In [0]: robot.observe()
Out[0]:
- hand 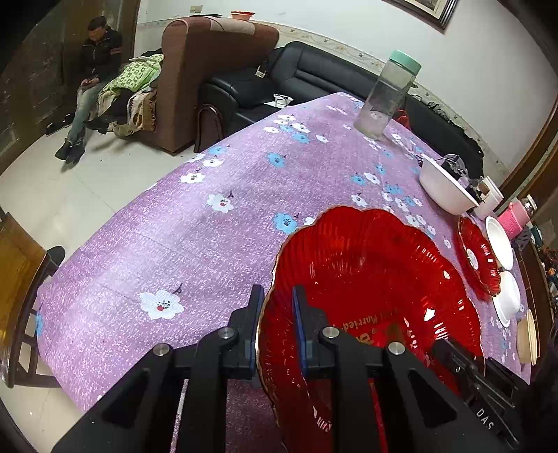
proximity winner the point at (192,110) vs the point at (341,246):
The point at (341,246).
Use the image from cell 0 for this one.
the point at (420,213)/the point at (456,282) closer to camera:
The point at (456,282).
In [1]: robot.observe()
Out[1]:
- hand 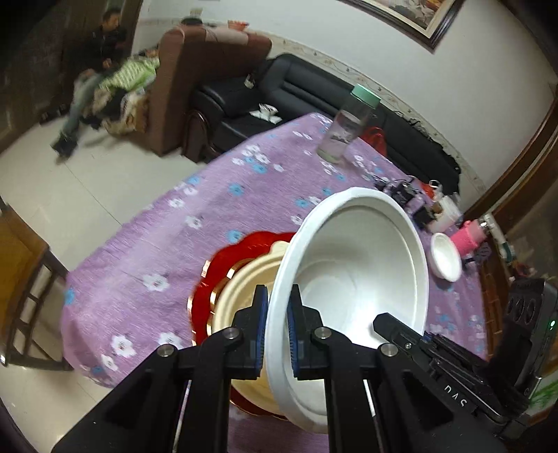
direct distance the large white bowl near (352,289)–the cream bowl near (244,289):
8.7 centimetres.
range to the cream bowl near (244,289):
16.2 centimetres.
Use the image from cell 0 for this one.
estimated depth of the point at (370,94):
33.6 centimetres.
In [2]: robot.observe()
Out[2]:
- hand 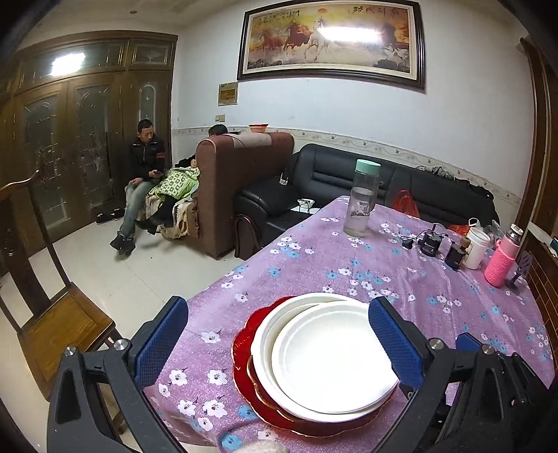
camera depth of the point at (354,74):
137.2 centimetres.
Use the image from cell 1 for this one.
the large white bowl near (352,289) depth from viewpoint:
16.5 centimetres.
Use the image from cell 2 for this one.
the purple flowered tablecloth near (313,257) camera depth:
46.4 centimetres.
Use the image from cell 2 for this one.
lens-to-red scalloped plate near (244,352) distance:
21.7 centimetres.
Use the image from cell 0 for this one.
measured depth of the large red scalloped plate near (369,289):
15.7 centimetres.
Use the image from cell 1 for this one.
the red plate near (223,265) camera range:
20.0 centimetres.
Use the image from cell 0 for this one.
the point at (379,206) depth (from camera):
24.6 centimetres.
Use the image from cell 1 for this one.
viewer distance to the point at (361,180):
51.1 centimetres.
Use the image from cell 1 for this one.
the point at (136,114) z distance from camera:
101.5 centimetres.
